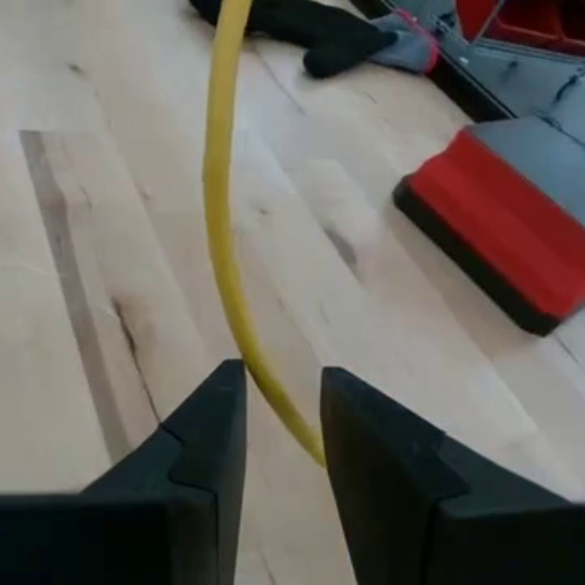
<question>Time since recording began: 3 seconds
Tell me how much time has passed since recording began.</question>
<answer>3 seconds have passed since recording began.</answer>
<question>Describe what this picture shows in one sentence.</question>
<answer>A dark two-fingered gripper is over a light wooden floor near a curved yellow cable or tube, with a red, black and grey block-like object to the right and a dark glove-like item at the top.</answer>
<question>Along the viewing direction, how far away is the black glove at (319, 36)? Reply in plain English.</question>
<answer>The range from the camera to the black glove at (319, 36) is 407 millimeters.</answer>
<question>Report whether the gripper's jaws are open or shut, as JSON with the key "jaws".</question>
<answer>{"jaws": "open"}</answer>
<question>You're trying to reach the black glove at (319, 36). Move left or right? Reply in plain English.</question>
<answer>With the gripper as reference, the black glove at (319, 36) sits to the right.</answer>
<question>Please tell me the depth of the red box at (522, 215) as seen from the camera. Reply in plain English.</question>
<answer>Seen from the camera, the red box at (522, 215) lies at a depth of 258 millimeters.</answer>
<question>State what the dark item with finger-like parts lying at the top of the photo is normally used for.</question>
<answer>Protecting hands</answer>
